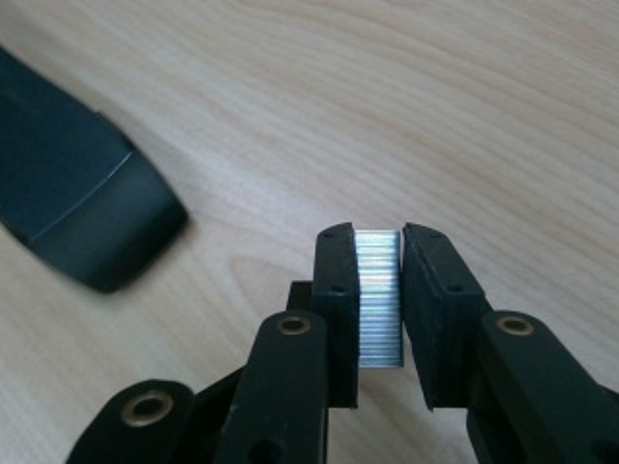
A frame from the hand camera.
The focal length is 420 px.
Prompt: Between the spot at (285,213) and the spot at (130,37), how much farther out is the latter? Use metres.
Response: 0.043 meters

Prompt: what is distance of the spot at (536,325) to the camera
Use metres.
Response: 0.066 meters

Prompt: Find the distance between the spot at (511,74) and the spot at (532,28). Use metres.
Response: 0.028 meters

